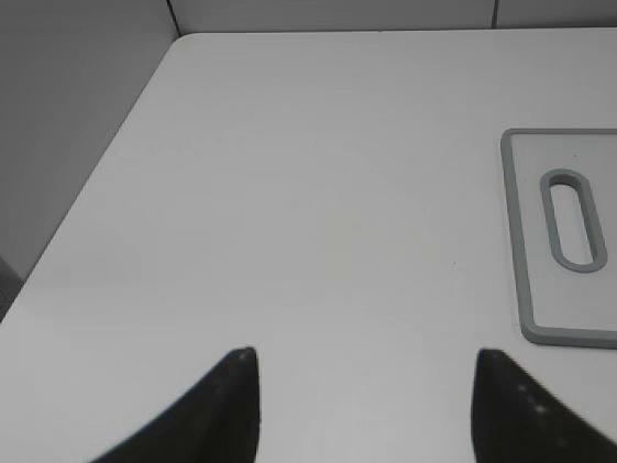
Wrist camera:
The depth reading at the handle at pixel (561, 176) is 47 centimetres.
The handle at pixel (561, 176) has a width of 4 centimetres.
